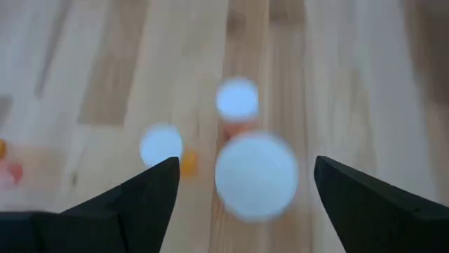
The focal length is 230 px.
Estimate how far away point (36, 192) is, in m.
0.193
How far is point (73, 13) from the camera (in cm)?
25.1
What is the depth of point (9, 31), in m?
0.248
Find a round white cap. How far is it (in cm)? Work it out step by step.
Location: (161, 143)
Edge pixels: (139, 150), (180, 137)
Size in pixels = sqrt((180 - 139)^2 + (150 - 137)^2) = 43 px
Real size: about 2.6 cm
Distance = focal length * real size / size in pixels = 230 * 2.6 / 43 = 13.9 cm
